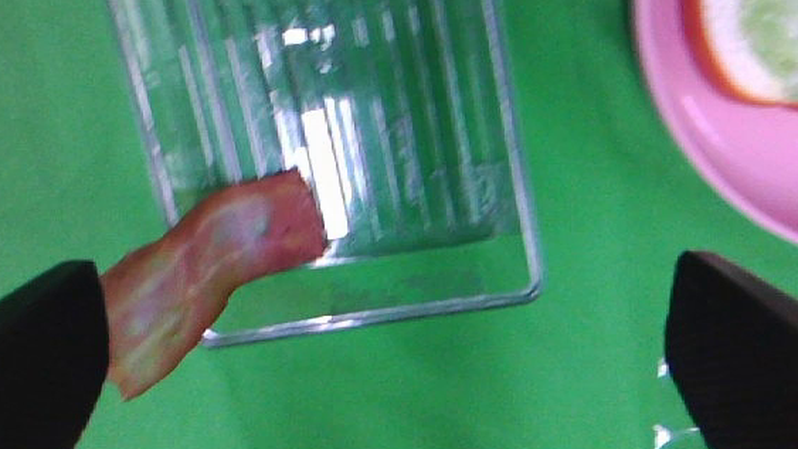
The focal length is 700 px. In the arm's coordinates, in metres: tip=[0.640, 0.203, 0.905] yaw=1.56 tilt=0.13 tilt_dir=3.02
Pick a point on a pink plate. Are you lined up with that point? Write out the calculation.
Pink plate: at (776, 163)
Where the gripper would land: (373, 99)
Gap right in the picture ≈ 0.164 m
Gap up in the picture ≈ -0.021 m
Picture right, in the arm's axes = (cos(yaw), sin(yaw)) = (cos(1.56), sin(1.56)) = (0.011, 1.000)
Picture up, in the arm's axes = (-sin(yaw), cos(yaw)) = (-1.000, 0.011)
Move = gap right × picture right + gap up × picture up = 0.164 × (0.011, 1.000) + (-0.021) × (-1.000, 0.011) = (0.023, 0.164) m
Target = tip + move = (0.640, 0.203) + (0.023, 0.164) = (0.663, 0.367) m
Distance to move = √(0.023² + 0.164²) = 0.166 m
Lined up (within 0.02 m)? 0.166 ≥ 0.02, so no
